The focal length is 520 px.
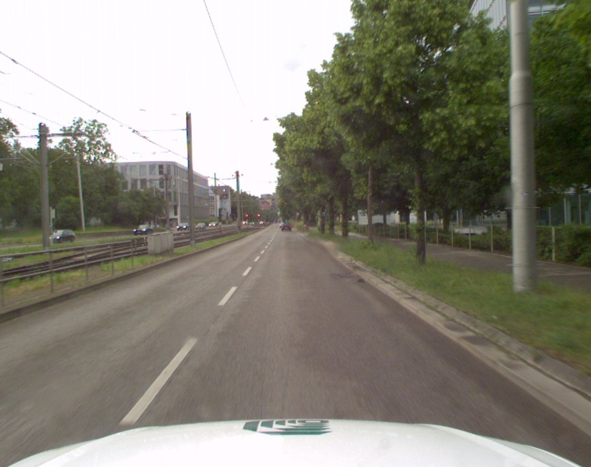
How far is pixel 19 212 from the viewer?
70.6m

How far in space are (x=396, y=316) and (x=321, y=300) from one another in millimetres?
2144

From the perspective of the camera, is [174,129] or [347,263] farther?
[174,129]

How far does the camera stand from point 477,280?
11252mm

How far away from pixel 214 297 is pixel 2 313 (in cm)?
391

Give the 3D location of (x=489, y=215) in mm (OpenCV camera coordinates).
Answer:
(8569, -803, 23535)

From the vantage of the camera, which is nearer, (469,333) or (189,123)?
(469,333)

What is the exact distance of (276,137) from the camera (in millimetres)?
32030

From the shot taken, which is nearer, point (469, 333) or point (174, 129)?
point (469, 333)

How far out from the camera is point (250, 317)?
861 cm

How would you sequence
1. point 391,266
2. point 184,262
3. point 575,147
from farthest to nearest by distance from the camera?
point 184,262, point 575,147, point 391,266

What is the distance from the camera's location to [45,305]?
389 inches

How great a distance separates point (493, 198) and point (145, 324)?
19.4 metres

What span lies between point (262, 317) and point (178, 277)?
23.7ft

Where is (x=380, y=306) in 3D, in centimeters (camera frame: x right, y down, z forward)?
(150, 128, 942)

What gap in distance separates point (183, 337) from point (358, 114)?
9.13m

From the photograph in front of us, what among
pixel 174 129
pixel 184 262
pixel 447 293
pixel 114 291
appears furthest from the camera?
pixel 174 129

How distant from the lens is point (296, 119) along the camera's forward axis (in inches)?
1255

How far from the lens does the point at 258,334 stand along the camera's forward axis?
7210 millimetres

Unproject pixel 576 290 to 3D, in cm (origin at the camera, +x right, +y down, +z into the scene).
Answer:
(475, 94, 906)

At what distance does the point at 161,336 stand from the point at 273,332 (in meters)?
1.53

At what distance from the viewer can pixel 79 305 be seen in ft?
32.8

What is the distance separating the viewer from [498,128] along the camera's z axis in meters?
12.3
